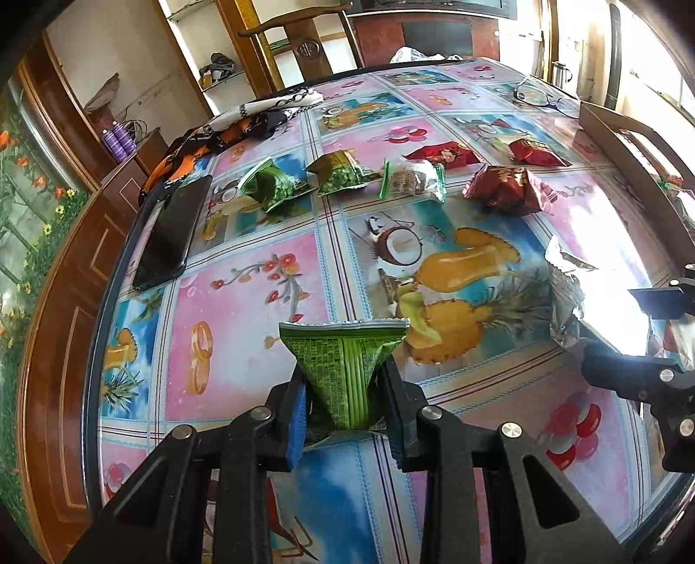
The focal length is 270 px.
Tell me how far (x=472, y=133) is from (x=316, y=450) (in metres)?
0.32

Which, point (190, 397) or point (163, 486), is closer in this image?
point (163, 486)

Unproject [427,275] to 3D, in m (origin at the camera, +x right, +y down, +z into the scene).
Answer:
(0.048, -0.010, 0.155)

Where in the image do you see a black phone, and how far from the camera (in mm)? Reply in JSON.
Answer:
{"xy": [171, 232], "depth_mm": 236}

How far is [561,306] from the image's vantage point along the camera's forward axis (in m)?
0.09

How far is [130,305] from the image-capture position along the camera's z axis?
206mm

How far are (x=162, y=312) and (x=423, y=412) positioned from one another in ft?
0.71

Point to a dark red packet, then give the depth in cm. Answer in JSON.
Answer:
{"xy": [504, 186], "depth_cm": 14.6}

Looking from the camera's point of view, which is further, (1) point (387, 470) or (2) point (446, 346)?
(2) point (446, 346)

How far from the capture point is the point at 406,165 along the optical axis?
180mm

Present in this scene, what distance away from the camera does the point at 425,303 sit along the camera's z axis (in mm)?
145

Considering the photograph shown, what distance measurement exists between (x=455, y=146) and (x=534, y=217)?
90 millimetres

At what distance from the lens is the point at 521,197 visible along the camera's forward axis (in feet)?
0.47

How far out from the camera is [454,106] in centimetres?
27.6

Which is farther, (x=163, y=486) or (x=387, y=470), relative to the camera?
(x=387, y=470)

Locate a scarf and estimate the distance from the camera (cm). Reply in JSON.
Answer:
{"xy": [243, 121], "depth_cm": 33.1}

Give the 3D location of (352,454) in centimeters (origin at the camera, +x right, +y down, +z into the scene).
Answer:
(0.3, 7.8, 11.2)

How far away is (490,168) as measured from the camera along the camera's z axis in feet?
0.52

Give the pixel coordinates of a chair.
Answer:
(304, 44)

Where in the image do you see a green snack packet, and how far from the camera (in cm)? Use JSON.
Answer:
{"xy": [345, 365], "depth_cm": 9.9}

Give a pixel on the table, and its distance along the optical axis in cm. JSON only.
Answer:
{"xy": [260, 303], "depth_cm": 17.1}

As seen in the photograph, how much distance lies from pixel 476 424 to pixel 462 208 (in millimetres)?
146

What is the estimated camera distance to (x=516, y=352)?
11.8 cm
